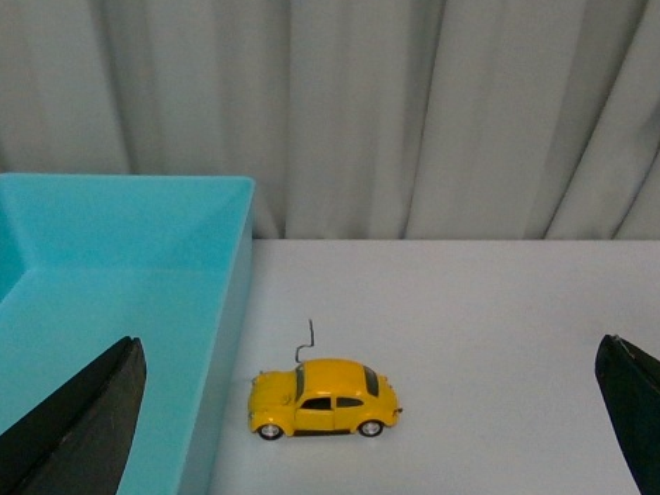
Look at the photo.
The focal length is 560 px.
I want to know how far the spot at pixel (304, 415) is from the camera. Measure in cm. The depth is 38.1 cm.
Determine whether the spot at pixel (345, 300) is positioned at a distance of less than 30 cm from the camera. no
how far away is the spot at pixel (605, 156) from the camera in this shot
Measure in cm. The depth is 55.3 cm.
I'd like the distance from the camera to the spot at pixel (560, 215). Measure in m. Approximately 0.603 m.
